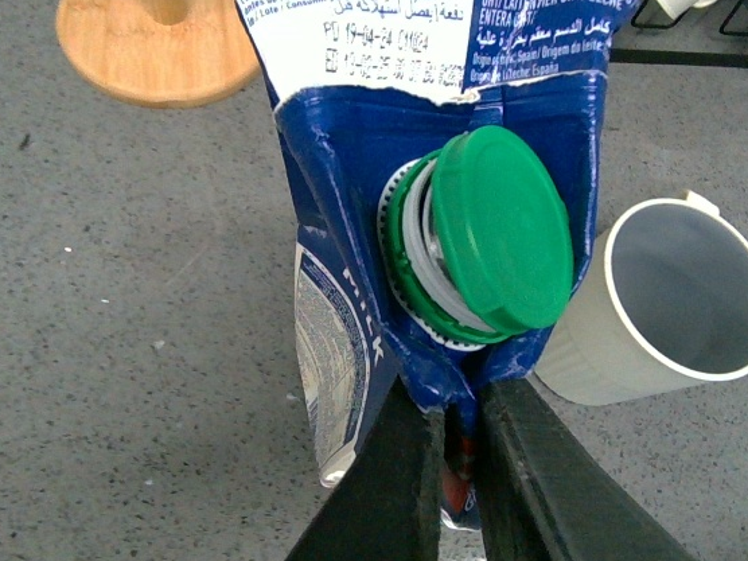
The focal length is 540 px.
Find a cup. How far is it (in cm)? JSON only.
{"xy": [673, 308], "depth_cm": 27.8}
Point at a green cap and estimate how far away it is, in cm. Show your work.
Position in the image: (502, 228)
Edges: (472, 131), (534, 328)
Span in the image = sqrt((534 - 472)^2 + (328 - 131)^2) = 207 px
Physical span ≈ 2.8 cm
Distance from the camera = focal length * physical span / span in the image = 540 * 2.8 / 207 = 7.3 cm
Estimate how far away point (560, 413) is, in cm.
29.2
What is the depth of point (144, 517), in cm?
23.2
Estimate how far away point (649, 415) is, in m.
0.300
